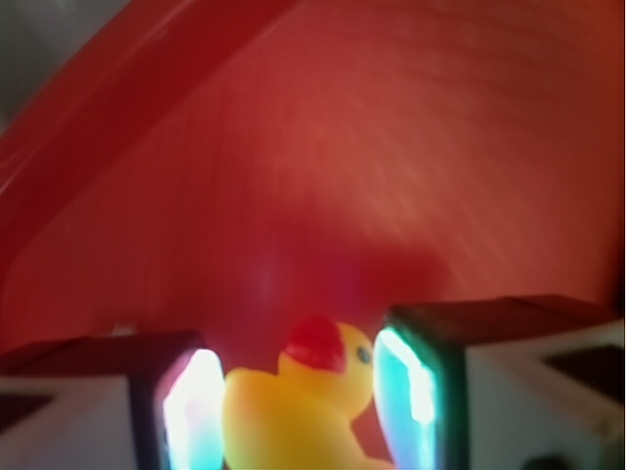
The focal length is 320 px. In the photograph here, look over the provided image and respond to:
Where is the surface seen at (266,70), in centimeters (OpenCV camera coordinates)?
(-0.8, -4.4, 8.3)

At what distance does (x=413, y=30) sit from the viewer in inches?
3.22

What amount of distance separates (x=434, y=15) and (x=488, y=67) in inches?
0.79

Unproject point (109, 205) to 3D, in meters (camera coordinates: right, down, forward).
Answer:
(-0.053, -0.010, 0.088)

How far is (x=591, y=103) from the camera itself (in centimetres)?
8.3

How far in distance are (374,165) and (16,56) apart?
0.134 m

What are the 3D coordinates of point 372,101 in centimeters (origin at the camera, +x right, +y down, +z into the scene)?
(2.0, -3.7, 8.4)

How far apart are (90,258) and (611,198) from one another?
15.3 centimetres

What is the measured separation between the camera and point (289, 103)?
3.32 inches

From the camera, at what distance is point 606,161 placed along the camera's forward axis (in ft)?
0.277

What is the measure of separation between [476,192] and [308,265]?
0.050m

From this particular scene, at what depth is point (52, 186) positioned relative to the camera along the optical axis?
0.285ft

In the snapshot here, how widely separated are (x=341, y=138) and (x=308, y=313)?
0.049 meters

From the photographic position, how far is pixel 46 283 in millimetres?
91

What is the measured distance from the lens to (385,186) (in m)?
0.087

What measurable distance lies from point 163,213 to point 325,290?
1.95 inches

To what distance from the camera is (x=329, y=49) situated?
8.2 centimetres

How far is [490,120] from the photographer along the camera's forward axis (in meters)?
0.085
